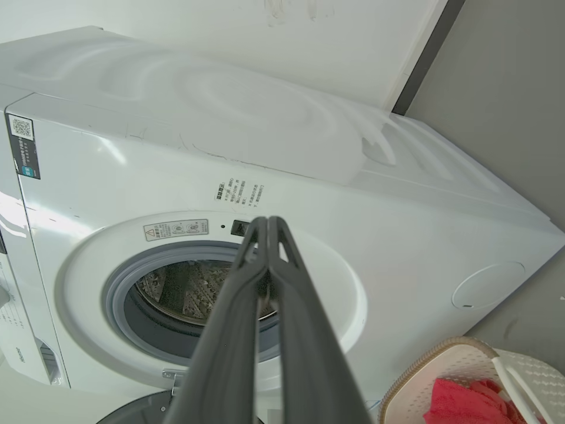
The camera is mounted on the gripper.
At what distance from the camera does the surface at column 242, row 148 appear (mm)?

319 millimeters

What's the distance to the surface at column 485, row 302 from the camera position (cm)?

48.6 centimeters

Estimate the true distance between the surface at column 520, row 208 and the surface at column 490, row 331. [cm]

22.4 centimeters

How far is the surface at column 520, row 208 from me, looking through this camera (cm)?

46.0 centimeters

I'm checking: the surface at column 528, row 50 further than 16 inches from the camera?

yes

